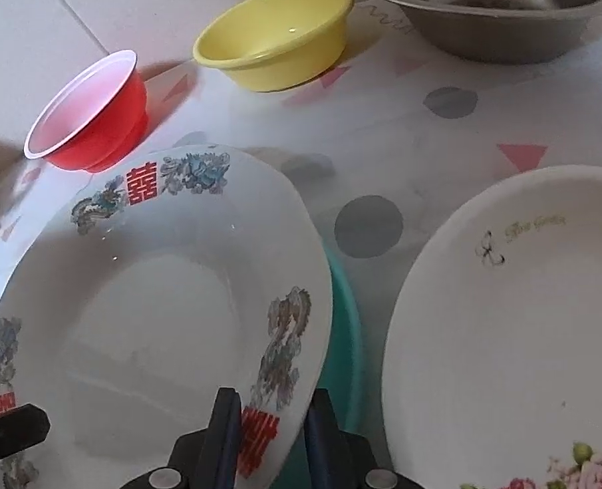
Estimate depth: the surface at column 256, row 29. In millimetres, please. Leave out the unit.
319
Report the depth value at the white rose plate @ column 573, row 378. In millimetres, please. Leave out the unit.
121
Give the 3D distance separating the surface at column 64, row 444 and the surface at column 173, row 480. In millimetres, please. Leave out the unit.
128
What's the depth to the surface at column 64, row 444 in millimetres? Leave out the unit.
152
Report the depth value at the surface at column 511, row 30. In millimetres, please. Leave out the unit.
197
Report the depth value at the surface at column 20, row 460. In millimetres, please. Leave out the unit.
135
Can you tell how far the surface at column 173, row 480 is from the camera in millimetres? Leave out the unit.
69
